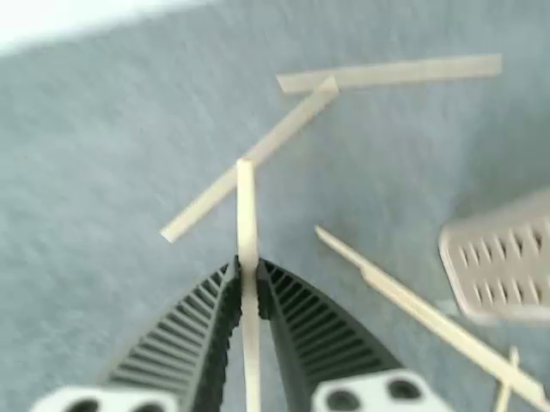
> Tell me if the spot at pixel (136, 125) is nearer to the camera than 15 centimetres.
no
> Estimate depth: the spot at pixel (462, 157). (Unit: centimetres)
about 33.2 centimetres
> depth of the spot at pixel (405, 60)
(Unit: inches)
about 13.9 inches
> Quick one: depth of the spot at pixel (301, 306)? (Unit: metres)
about 0.107 metres
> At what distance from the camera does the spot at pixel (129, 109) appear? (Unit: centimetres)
about 35.0 centimetres
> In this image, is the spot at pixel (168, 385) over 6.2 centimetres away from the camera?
yes
